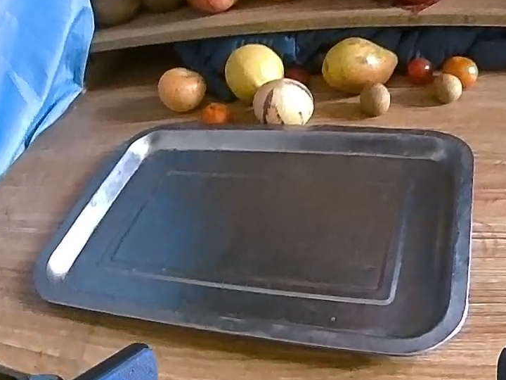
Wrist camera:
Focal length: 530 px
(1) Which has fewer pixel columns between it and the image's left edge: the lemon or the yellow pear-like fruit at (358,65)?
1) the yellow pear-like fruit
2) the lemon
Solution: 2
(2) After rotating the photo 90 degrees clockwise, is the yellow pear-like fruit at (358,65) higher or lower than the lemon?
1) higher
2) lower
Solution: 2
